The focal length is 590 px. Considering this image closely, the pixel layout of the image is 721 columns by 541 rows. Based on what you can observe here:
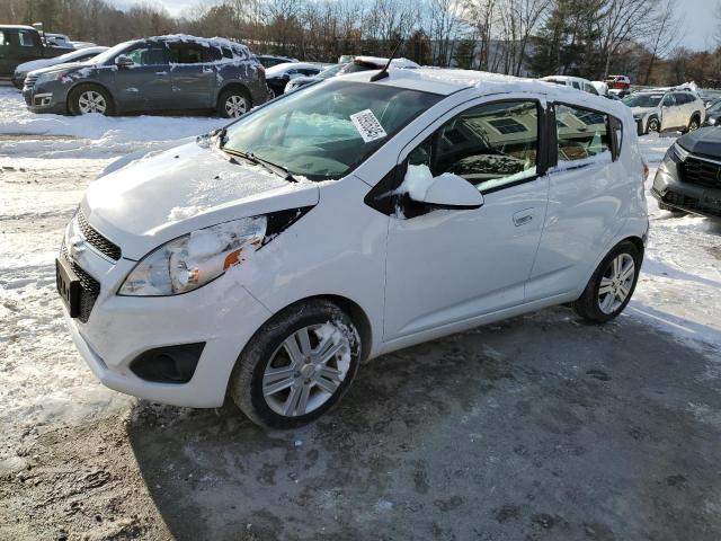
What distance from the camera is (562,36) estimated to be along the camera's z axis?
50594 millimetres

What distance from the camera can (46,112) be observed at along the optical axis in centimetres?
1188

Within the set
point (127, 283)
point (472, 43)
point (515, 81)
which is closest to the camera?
point (127, 283)

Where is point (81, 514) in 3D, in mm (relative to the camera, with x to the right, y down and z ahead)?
(-1120, 980, 2371)

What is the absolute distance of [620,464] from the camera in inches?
117

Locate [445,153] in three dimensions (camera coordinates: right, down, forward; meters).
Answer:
(0.47, -0.64, 3.25)

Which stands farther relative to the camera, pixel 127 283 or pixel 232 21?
pixel 232 21

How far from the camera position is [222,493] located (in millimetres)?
2541

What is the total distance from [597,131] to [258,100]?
10.5 meters

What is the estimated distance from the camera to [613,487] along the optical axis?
2797mm

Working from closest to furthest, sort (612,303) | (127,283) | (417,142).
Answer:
(127,283) → (417,142) → (612,303)

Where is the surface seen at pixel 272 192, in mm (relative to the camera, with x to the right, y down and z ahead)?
(-419, -371, 2795)

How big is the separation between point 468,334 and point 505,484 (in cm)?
152

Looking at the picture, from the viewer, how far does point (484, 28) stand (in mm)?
48500

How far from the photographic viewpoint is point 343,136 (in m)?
3.32

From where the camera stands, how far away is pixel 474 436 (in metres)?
3.07

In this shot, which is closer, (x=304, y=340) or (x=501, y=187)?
(x=304, y=340)

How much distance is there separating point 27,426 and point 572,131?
3587 millimetres

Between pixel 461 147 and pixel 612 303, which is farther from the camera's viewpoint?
pixel 612 303

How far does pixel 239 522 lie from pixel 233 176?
5.44ft

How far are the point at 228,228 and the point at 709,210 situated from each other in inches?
259

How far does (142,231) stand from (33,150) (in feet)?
26.6

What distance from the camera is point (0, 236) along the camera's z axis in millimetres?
5184
